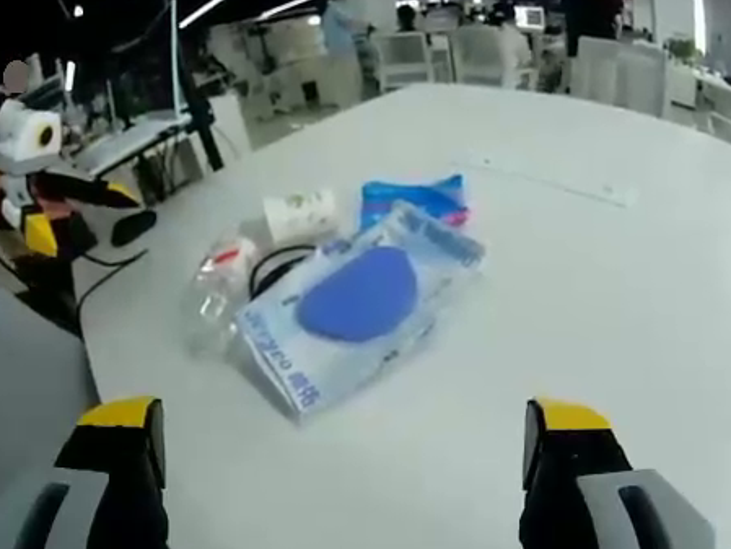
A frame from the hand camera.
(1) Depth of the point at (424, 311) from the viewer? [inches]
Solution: approx. 10.8 in
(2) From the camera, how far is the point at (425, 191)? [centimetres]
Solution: approx. 41.0 cm
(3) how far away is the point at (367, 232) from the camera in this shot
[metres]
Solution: approx. 0.339 m
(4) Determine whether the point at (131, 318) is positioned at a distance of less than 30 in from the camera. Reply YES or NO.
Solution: YES
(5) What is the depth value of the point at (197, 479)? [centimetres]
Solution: approx. 19.7 cm
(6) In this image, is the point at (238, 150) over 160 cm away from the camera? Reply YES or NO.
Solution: YES
